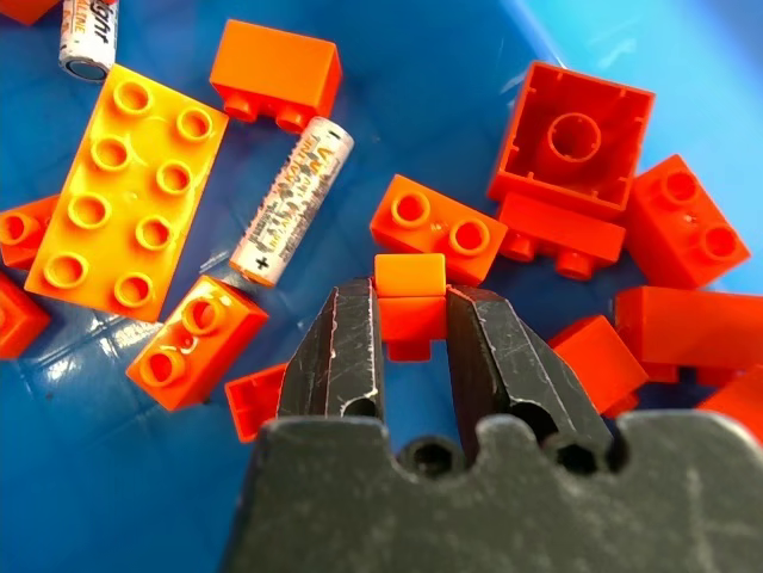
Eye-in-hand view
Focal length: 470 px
I need the length of the small orange brick. Give it in m. Approximately 0.016 metres.
Which one is farther, camera-wise: the blue bin or the small orange brick? The blue bin.
What distance separates the battery from the camera (m)? Approximately 0.125 metres.
